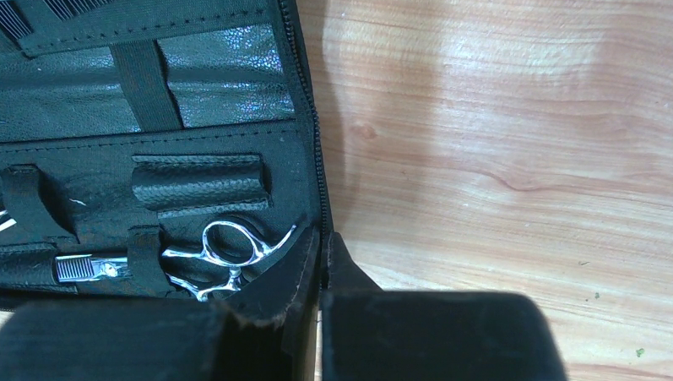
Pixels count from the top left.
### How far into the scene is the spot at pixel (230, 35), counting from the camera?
12.0 cm

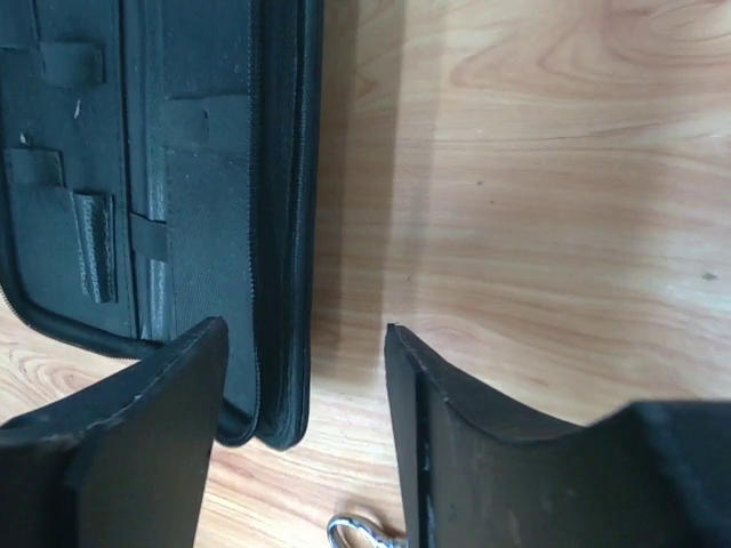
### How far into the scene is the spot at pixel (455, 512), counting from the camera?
7.5 cm

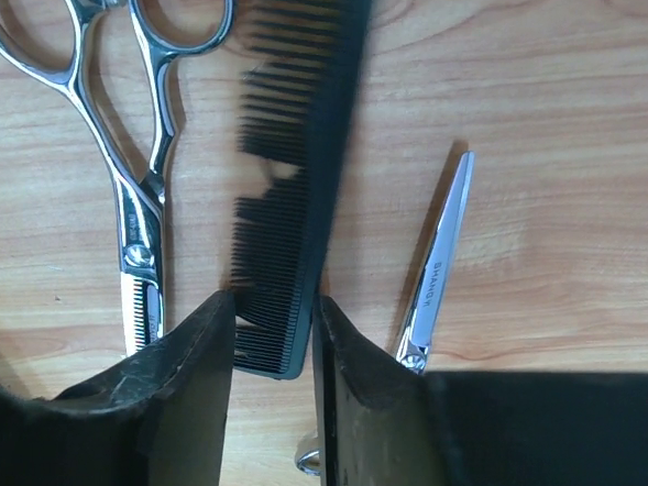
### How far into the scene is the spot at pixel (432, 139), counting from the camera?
12.3 cm

